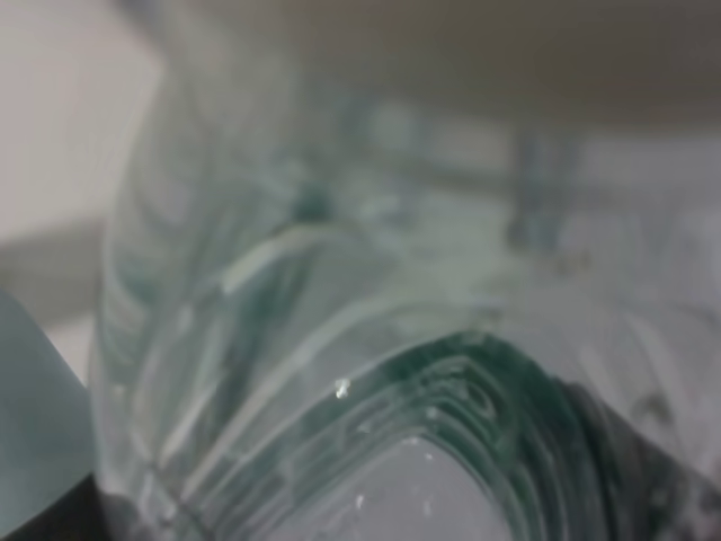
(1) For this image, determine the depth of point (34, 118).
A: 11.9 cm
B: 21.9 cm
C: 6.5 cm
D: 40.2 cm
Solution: B
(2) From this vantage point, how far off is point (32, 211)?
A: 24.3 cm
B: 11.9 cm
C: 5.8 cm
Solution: A
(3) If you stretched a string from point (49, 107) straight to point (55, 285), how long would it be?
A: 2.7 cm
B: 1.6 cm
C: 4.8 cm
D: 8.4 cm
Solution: D
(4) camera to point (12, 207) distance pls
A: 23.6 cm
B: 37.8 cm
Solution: A
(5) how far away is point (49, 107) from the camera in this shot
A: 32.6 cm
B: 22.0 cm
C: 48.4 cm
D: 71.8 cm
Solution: B
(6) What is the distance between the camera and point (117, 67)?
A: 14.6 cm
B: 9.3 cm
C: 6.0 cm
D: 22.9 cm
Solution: D
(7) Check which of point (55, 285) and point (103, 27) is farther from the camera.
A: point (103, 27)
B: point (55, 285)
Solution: B
